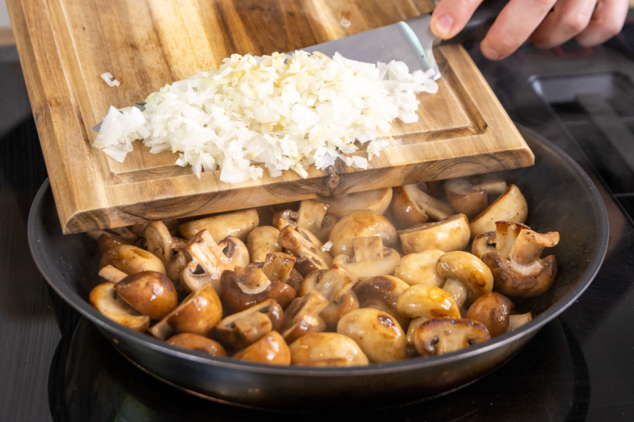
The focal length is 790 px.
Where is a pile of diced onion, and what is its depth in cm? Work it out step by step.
Position in the image: (271, 115)
Edge pixels: (97, 136), (435, 91)
Apparent size = √((435 − 97)² + (136 − 91)²) = 341 px
Physical size ≈ 18.3 cm
Distance from the camera = focal length × physical size ÷ apparent size = 790 × 18.3 ÷ 341 = 42.4 cm
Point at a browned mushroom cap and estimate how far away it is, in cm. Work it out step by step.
Position in the image: (223, 225)
Edge pixels: (178, 230), (259, 220)
Apparent size = √((259 − 178)² + (230 − 220)²) = 82 px
Physical size ≈ 4.3 cm
Distance from the camera = focal length × physical size ÷ apparent size = 790 × 4.3 ÷ 82 = 41.4 cm
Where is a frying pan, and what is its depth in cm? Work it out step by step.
Position in the image: (369, 382)
Edge pixels: (110, 339), (596, 273)
Apparent size = √((596 − 110)² + (339 − 273)²) = 490 px
Physical size ≈ 22.1 cm
Distance from the camera = focal length × physical size ÷ apparent size = 790 × 22.1 ÷ 490 = 35.6 cm
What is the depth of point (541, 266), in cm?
40.5
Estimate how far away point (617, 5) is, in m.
0.558
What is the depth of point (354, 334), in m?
0.357
